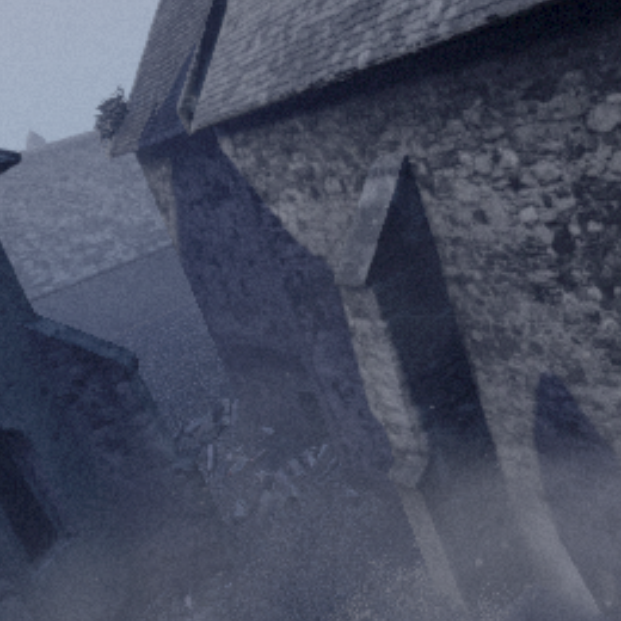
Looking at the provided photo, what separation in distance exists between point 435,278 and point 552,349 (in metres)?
1.71

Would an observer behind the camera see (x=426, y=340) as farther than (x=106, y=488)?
No

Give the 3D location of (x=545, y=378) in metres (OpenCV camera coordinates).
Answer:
(2.57, 0.74, 7.95)

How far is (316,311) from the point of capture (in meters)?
12.1

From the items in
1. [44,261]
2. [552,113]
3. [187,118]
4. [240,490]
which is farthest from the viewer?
[44,261]

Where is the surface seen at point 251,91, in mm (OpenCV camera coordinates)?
(-674, -2821, 10264)

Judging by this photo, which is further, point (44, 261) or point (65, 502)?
point (44, 261)

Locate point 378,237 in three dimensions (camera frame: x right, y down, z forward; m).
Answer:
(0.80, -0.78, 8.35)

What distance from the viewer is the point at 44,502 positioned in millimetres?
11220

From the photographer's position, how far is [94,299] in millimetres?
36762

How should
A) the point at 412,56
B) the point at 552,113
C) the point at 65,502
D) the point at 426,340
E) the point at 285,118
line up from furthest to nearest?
1. the point at 65,502
2. the point at 285,118
3. the point at 426,340
4. the point at 412,56
5. the point at 552,113

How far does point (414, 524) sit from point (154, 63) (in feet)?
38.3

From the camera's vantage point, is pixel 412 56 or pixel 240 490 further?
pixel 240 490

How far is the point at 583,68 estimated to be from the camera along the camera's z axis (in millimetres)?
5980

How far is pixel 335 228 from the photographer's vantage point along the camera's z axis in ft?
34.4

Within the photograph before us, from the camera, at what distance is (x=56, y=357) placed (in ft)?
37.6

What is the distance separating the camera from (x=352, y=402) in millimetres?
12358

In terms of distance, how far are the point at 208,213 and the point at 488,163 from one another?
364 inches

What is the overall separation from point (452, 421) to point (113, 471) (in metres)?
5.56

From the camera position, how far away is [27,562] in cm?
1071

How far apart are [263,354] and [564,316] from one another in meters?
10.0

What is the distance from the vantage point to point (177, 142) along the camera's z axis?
15645 mm

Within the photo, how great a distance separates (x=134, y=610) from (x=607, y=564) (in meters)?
7.27
